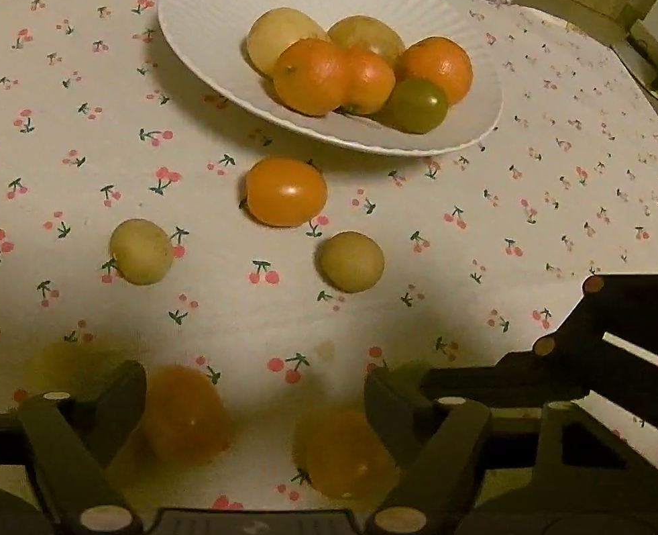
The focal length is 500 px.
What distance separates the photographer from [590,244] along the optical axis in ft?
1.012

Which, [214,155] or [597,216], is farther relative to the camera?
[597,216]

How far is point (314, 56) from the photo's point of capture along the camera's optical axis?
8.43 inches

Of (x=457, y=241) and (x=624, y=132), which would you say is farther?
(x=624, y=132)

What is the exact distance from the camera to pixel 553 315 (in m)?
0.266

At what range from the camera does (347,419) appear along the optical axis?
0.593ft

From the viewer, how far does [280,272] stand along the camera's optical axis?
224 mm

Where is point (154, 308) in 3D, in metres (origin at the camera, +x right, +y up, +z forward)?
(-0.072, -0.017, 0.197)

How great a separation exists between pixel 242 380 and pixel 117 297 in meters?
0.062

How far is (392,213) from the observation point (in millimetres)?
259

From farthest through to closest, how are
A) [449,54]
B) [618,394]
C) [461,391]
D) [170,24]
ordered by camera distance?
[449,54]
[170,24]
[461,391]
[618,394]

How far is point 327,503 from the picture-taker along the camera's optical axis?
7.09 inches

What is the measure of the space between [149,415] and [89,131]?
15.4 cm

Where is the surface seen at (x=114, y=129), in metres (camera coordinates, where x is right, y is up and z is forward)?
(-0.109, 0.071, 0.233)

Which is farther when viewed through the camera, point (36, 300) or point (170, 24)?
point (170, 24)

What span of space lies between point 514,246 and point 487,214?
0.024m

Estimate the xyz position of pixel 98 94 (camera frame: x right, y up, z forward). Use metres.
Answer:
(-0.124, 0.095, 0.241)

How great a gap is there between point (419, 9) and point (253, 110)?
0.189 meters

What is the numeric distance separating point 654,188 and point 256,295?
0.378 metres

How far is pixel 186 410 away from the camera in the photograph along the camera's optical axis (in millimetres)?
158

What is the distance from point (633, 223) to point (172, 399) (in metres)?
0.354

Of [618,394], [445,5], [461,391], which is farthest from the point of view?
[445,5]

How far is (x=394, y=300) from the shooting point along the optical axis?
23.4 cm
